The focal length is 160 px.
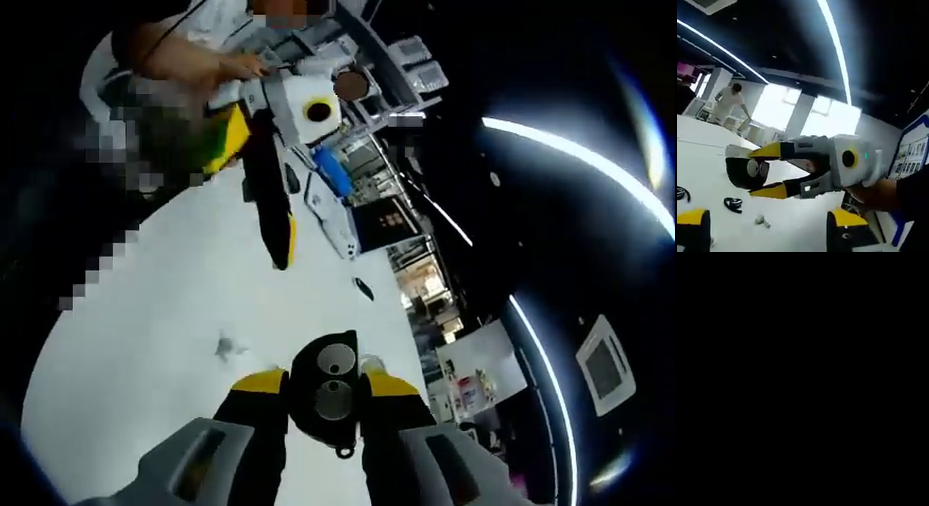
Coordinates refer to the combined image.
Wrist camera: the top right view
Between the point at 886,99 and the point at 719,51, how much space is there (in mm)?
5204

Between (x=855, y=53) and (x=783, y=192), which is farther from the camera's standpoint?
(x=855, y=53)

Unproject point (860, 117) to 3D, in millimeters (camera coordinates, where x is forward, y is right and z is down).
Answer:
(4797, 1874, -304)

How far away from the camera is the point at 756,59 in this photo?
14.035 ft

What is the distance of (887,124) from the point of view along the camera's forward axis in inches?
176.99

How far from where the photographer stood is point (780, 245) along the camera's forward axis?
20.7cm

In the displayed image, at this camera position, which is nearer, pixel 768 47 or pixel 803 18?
pixel 803 18

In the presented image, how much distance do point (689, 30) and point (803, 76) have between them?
3.702 meters

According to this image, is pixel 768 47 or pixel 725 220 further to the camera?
pixel 768 47

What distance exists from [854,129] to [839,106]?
89.8 centimetres

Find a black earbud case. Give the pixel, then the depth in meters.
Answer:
[742, 172], 0.170 meters

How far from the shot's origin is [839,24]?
81.46 inches

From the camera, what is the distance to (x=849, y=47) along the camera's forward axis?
102.92 inches

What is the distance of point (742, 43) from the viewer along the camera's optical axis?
11.312ft

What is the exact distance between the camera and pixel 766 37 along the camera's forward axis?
2988mm

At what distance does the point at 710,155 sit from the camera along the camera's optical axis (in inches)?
18.40

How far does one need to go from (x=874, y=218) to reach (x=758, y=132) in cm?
400.5

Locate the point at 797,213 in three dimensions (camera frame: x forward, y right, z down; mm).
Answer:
(356, -4, 223)
